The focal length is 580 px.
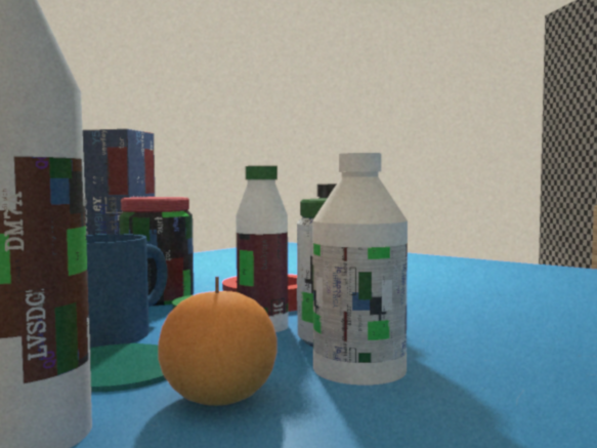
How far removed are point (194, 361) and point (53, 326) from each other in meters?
0.079

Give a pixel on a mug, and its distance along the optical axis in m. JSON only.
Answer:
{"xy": [121, 287], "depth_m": 0.481}

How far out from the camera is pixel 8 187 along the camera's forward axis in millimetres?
270

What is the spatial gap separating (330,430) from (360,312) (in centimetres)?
9.0

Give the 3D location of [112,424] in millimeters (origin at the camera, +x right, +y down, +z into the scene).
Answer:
(-106, 114, 327)

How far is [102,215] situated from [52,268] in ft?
1.565

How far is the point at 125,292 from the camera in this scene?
0.484m

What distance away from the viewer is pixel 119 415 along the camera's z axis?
339 mm

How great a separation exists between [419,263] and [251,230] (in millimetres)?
493

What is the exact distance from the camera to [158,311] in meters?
0.611

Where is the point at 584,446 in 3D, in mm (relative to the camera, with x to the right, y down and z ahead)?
(147, 115, 303)

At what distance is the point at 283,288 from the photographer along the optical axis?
20.84 inches

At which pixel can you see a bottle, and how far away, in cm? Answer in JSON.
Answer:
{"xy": [263, 245], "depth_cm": 51.6}

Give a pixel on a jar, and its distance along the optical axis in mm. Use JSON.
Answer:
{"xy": [167, 235], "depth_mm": 629}

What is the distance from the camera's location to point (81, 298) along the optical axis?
306mm

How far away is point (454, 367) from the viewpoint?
428 mm

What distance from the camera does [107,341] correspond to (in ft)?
1.565
